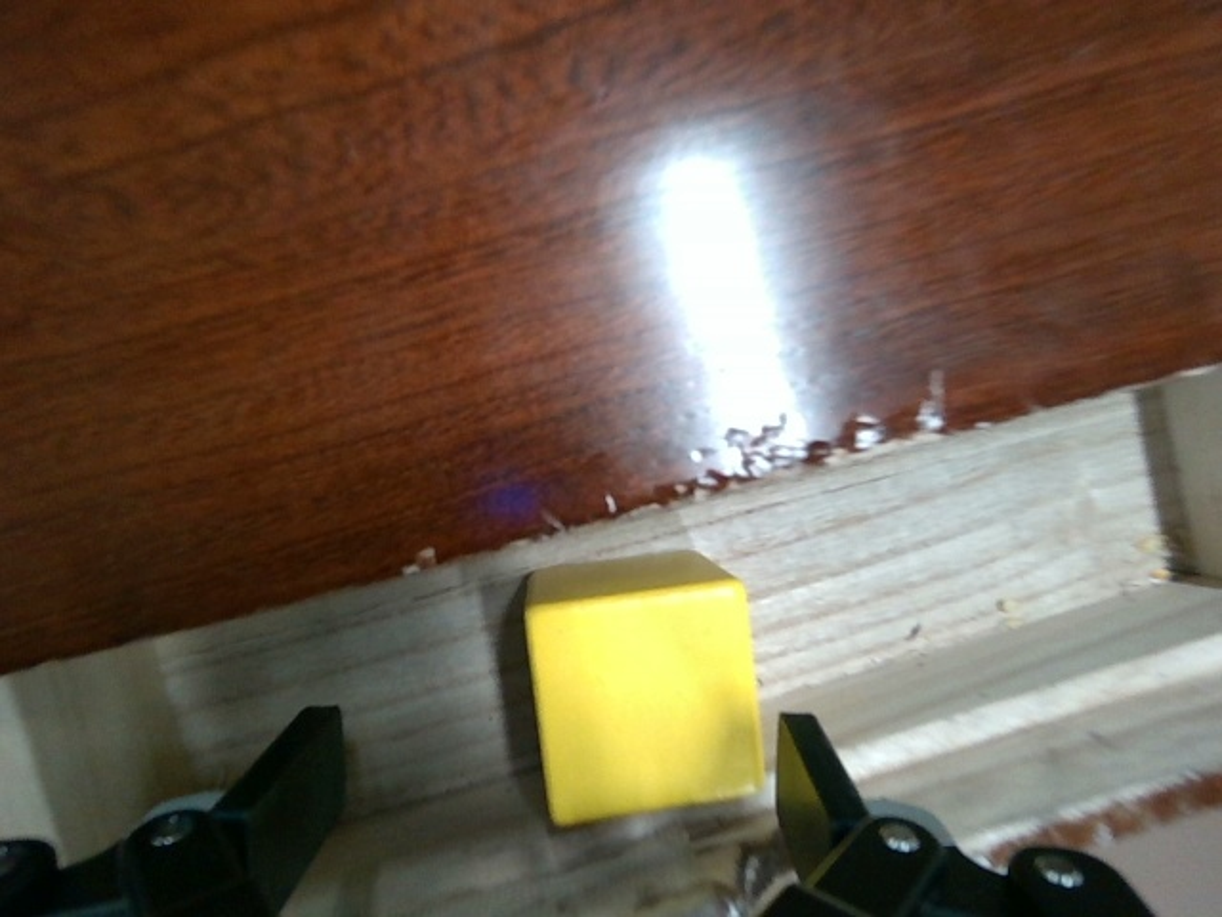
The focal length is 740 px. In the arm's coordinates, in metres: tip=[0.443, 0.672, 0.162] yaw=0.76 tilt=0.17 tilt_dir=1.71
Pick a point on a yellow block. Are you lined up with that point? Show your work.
Yellow block: pixel (642, 663)
Where the gripper would land: (566, 728)
Error right in the image ≈ 0.017 m
Error up in the image ≈ 0.014 m
Image right, in the arm's axes = (cos(yaw), sin(yaw)) = (cos(0.76), sin(0.76)) = (0.725, 0.689)
Image up, in the arm's axes = (-sin(yaw), cos(yaw)) = (-0.689, 0.725)
Move = error right × image right + error up × image up = 0.017 × (0.725, 0.689) + 0.014 × (-0.689, 0.725) = (0.003, 0.022) m
New position = tip + move = (0.443, 0.672) + (0.003, 0.022) = (0.446, 0.694) m
Length of the move = √(0.003² + 0.022²) = 0.022 m
Lined up (within 0.02 m)? 0.022 ≥ 0.02, so no
